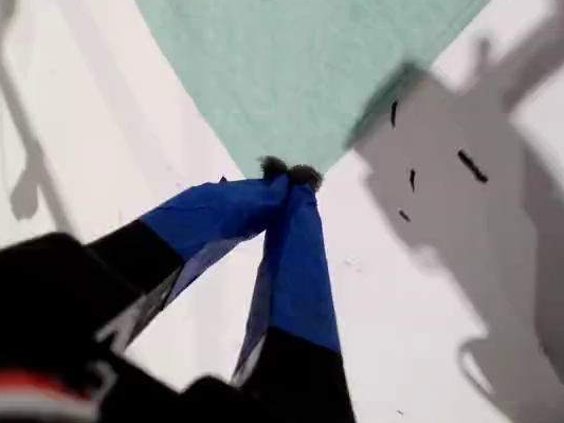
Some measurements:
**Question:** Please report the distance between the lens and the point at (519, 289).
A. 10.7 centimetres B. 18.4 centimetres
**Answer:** B. 18.4 centimetres

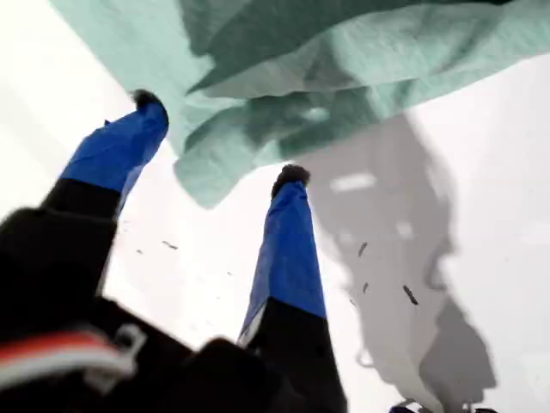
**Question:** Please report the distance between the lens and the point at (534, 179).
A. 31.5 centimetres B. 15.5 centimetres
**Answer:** B. 15.5 centimetres

